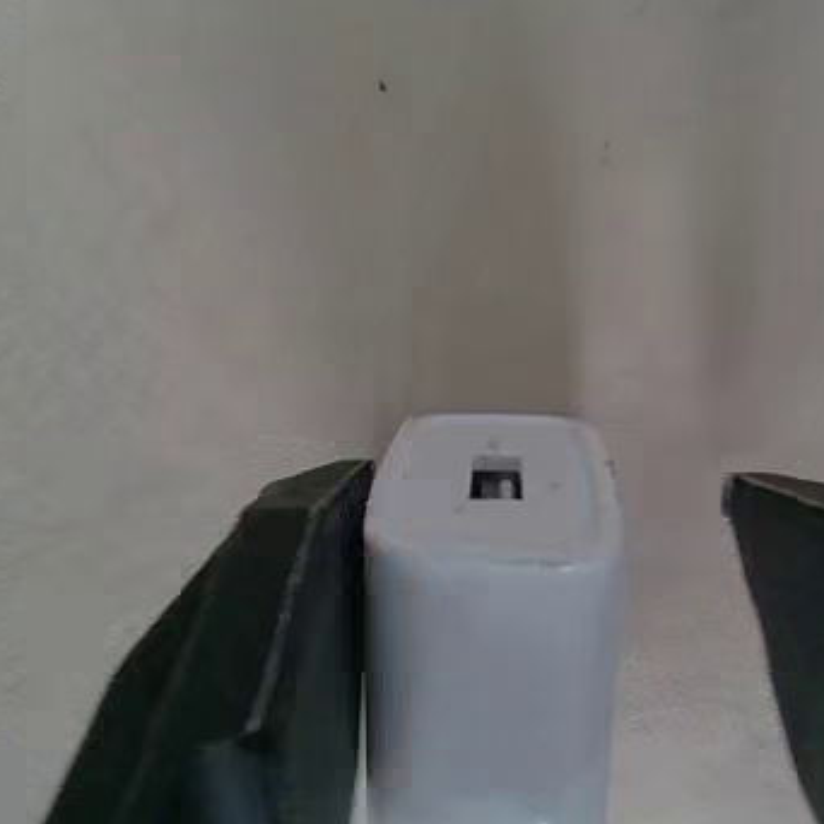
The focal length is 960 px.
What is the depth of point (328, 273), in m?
0.111
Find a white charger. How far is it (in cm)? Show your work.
Position in the image: (492, 511)
Opposite edges: (369, 683), (613, 683)
Span in the image = 613 - 369 = 244 px
True span ~ 2.2 cm
Depth = focal length * true span / span in the image = 960 * 2.2 / 244 = 8.7 cm
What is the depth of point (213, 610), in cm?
6.9
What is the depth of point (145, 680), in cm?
6.5
